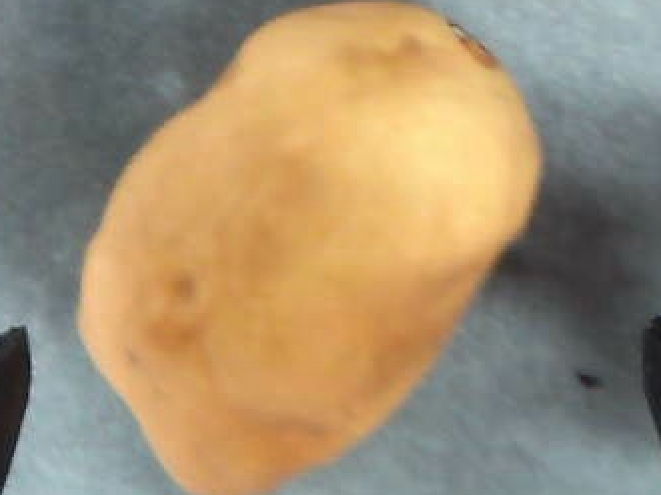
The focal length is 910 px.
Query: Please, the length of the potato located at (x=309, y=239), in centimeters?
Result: 8.7 cm
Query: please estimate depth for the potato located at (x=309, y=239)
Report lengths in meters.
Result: 0.138 m
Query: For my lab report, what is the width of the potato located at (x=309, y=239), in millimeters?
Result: 61 mm
